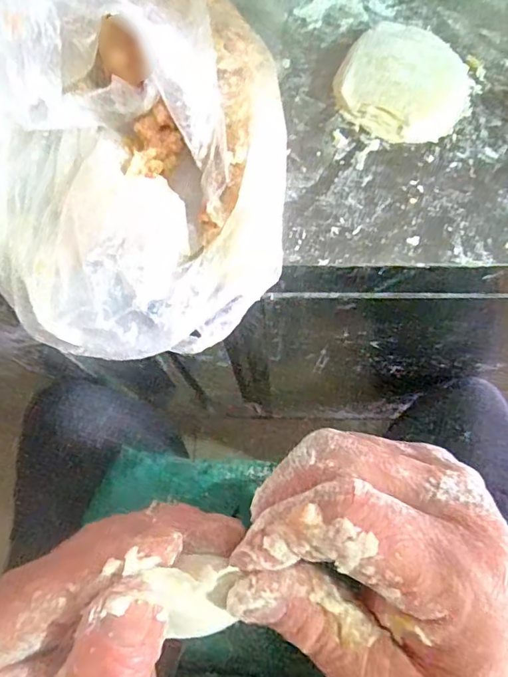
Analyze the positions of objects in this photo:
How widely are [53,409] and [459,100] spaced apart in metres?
0.48

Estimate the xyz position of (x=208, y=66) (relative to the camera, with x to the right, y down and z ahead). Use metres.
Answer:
(-0.025, -0.152, 0.296)

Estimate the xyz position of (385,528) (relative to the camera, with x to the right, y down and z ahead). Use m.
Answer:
(0.037, 0.053, 0.149)

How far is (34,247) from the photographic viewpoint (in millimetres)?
303

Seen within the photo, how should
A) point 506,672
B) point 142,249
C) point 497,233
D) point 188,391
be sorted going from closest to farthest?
point 506,672 < point 142,249 < point 497,233 < point 188,391

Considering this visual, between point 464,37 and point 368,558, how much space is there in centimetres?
37.6

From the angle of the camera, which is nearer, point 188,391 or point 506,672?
point 506,672

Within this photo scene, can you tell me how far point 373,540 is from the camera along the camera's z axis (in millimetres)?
146

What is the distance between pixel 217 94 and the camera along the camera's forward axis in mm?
300

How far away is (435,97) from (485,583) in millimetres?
301

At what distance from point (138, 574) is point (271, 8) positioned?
1.286ft

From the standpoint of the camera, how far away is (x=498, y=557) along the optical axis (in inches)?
5.84

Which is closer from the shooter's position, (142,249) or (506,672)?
(506,672)

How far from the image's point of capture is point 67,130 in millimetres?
316

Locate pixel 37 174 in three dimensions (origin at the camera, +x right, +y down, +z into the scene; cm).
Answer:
(-12.7, -9.7, 31.3)

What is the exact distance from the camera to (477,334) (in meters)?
0.55

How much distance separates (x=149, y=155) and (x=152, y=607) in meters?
0.25

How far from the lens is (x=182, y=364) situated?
583 mm

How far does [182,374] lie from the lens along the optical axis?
1.914 feet

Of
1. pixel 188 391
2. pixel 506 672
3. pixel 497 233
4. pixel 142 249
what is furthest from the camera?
pixel 188 391

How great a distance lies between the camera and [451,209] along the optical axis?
1.071ft

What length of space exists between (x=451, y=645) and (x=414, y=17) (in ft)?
1.33

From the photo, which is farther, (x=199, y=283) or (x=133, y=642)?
(x=199, y=283)
